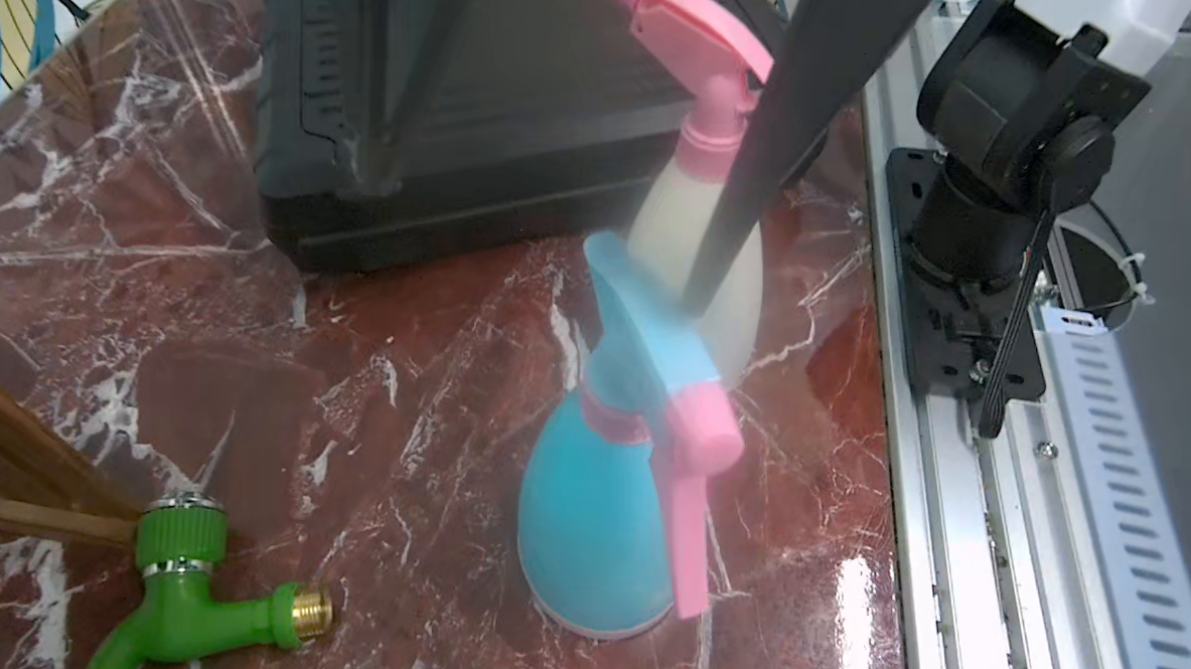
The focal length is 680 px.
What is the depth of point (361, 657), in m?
0.318
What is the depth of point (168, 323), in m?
0.435
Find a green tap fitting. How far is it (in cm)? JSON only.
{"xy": [183, 623], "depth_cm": 30.6}
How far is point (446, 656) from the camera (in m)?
0.318
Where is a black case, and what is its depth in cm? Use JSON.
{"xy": [540, 150], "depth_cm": 41.0}
